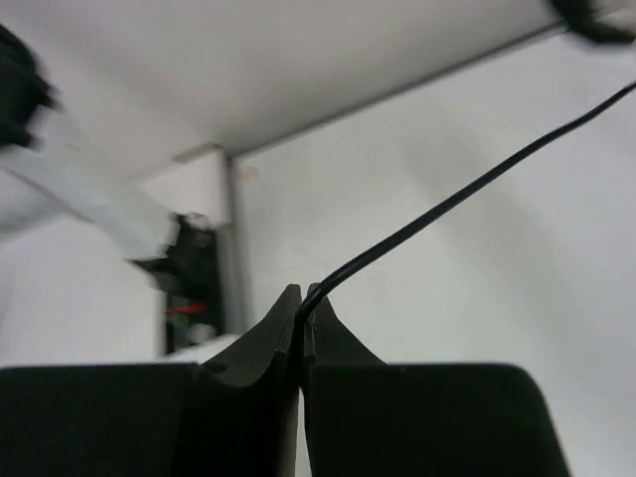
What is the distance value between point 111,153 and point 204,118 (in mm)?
191

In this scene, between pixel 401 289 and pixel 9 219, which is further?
pixel 9 219

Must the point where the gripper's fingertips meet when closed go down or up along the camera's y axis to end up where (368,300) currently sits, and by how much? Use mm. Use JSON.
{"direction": "down", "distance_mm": 58}

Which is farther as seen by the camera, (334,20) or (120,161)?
(120,161)

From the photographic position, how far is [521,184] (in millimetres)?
528

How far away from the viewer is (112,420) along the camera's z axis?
3.1cm

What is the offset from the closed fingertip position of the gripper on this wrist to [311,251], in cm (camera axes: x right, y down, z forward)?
(-0.7, -0.4, 43.5)

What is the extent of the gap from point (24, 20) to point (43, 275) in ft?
1.476

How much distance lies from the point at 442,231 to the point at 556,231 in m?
0.135

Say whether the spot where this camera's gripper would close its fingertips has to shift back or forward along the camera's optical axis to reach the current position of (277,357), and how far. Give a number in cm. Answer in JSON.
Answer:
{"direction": "back", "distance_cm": 6.9}

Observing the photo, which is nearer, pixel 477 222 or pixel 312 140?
pixel 477 222

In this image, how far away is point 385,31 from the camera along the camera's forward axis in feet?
2.233

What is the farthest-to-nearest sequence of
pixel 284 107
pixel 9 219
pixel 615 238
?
pixel 9 219 > pixel 284 107 > pixel 615 238

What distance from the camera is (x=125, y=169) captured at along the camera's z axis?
0.788m

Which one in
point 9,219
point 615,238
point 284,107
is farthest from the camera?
point 9,219

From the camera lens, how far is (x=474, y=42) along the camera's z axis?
73.8cm

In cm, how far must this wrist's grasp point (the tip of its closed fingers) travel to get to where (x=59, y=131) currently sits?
33.6

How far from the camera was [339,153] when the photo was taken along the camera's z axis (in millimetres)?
666

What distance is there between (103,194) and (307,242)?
0.936 feet

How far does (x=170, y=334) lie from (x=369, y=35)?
59.5 centimetres

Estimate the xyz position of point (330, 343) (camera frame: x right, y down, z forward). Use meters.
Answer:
(0.002, 0.023, 0.088)

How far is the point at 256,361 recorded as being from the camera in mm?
78

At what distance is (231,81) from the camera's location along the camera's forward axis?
27.20 inches

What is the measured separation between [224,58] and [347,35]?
214mm

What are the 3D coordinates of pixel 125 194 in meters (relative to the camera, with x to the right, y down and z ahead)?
(-0.212, -0.051, 0.426)

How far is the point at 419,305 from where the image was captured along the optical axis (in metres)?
0.491

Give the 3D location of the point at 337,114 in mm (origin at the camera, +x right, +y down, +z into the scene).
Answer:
(36, -259, 802)
